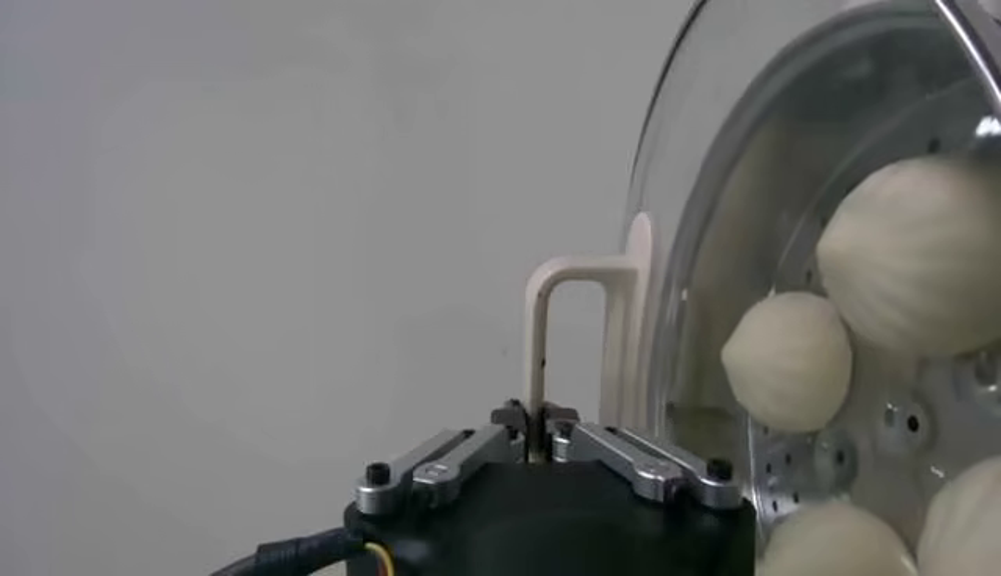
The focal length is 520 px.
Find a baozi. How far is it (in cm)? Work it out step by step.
Position in the image: (785, 360)
Edges: (786, 293), (786, 431)
Span in the image = 431 - 293 = 138 px
Physical span ≈ 7.4 cm
Depth = focal length * physical span / span in the image = 520 * 7.4 / 138 = 27.9 cm
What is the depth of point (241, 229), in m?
0.51
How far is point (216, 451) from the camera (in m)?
0.55
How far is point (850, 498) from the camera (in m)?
0.25
